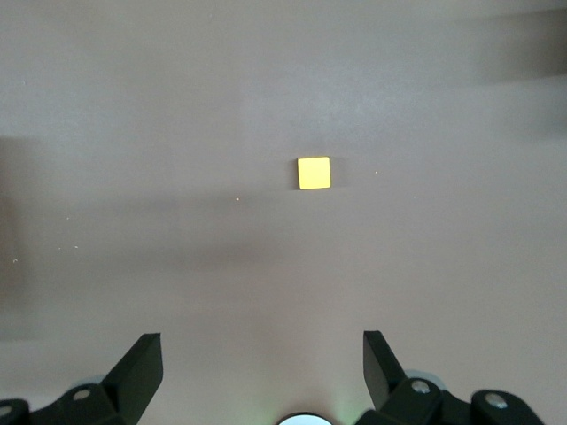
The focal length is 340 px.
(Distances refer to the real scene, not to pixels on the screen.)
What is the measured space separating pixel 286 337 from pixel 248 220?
24.3 centimetres

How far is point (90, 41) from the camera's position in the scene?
0.55 m

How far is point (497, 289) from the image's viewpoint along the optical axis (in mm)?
630

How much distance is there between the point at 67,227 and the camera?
2.040 ft

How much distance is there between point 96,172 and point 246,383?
494mm

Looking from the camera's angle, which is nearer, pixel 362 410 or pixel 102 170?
pixel 102 170

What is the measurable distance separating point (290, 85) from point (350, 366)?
1.758 feet

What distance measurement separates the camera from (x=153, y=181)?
600mm

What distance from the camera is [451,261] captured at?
0.62 metres

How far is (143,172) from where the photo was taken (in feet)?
1.96

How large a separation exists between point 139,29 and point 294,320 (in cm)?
57.2

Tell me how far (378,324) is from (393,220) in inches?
8.07

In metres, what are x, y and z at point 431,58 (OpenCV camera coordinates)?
(0.234, -0.250, 0.549)

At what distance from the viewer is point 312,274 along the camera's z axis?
0.63 metres

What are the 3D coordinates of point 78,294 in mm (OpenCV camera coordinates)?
(-396, 154, 650)

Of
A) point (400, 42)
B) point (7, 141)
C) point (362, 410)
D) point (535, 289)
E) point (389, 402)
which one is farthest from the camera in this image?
point (362, 410)

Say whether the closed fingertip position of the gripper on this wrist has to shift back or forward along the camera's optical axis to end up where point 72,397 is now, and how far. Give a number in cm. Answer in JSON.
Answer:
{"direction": "back", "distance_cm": 6.2}

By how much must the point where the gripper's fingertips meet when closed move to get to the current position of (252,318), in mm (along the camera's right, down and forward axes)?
(-52, 139, 489)

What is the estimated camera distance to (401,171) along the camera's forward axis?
0.59m

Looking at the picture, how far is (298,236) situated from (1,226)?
1.788 feet

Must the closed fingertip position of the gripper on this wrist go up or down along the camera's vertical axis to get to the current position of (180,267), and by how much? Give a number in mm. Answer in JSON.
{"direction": "down", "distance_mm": 40}

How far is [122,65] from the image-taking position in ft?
1.84

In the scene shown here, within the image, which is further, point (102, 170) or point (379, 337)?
point (102, 170)

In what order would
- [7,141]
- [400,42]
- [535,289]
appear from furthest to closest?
1. [535,289]
2. [7,141]
3. [400,42]

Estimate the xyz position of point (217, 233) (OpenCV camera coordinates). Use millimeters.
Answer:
(-123, 35, 619)

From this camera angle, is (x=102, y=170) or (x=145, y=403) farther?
(x=102, y=170)

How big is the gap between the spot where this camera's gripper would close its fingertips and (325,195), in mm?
453
